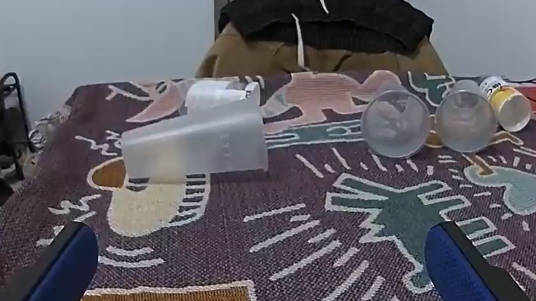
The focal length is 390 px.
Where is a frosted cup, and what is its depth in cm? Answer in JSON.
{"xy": [221, 139], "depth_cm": 40.4}
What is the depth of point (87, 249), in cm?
9.9
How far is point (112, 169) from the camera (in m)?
0.44
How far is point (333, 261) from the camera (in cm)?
30.5
